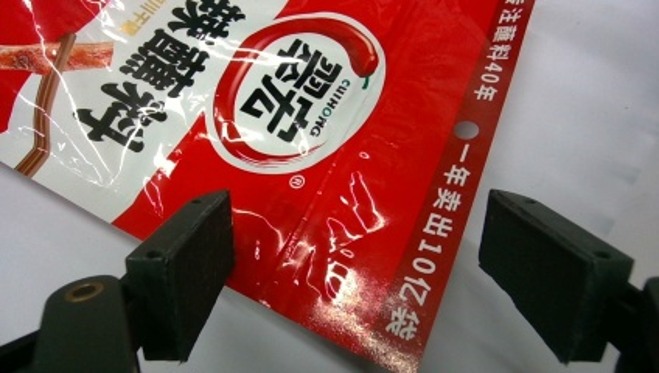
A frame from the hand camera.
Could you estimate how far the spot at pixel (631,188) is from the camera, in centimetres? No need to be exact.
12 cm
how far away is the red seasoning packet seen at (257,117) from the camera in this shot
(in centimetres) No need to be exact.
13 cm
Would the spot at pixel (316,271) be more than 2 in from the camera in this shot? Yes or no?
Yes
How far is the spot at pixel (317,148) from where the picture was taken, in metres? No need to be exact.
0.12 m
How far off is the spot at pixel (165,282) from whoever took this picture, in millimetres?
61 mm
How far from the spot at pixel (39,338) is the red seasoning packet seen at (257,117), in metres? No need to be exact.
0.09 m
